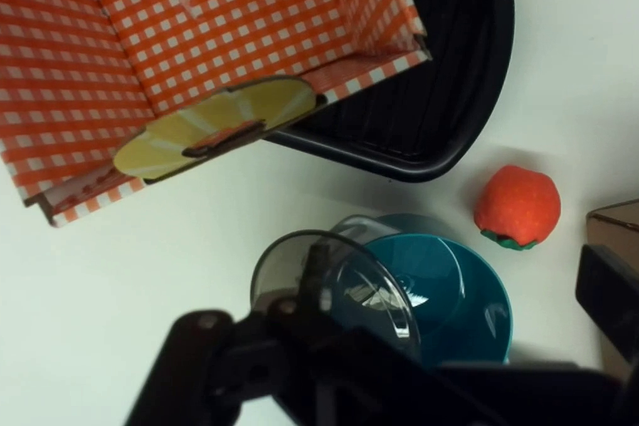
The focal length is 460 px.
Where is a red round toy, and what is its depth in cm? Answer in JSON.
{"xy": [519, 202], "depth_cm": 28.5}
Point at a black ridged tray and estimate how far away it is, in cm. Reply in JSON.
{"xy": [392, 127], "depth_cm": 32.0}
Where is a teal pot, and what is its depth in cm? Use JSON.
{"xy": [471, 293], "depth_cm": 31.6}
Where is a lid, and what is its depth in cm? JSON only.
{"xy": [356, 293], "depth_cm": 24.2}
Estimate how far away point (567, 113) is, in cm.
32.0
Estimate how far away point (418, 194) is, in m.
0.33
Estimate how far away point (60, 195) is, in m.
0.20
